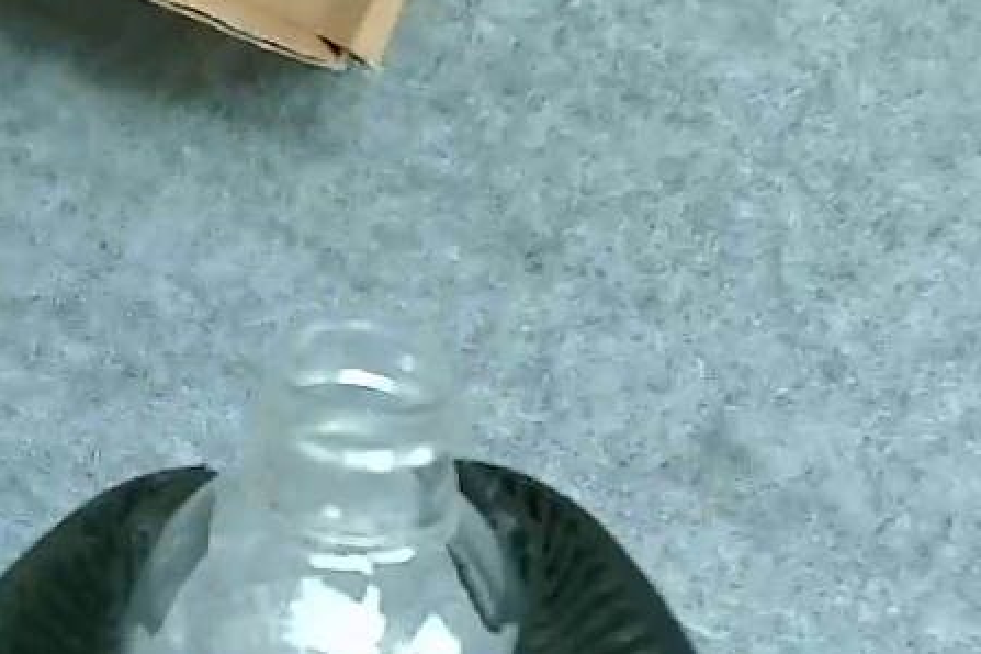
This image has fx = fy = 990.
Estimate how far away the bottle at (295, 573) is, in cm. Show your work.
Physical size: about 3.9 cm
Endpoints: (146, 571), (517, 576)
Size in the image = sqrt((517 - 146)^2 + (576 - 571)^2) = 371 px
Depth = focal length * physical size / size in the image = 990 * 3.9 / 371 = 10.4 cm
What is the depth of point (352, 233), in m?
0.23
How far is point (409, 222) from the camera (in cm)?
22.7
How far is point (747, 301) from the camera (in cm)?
23.6
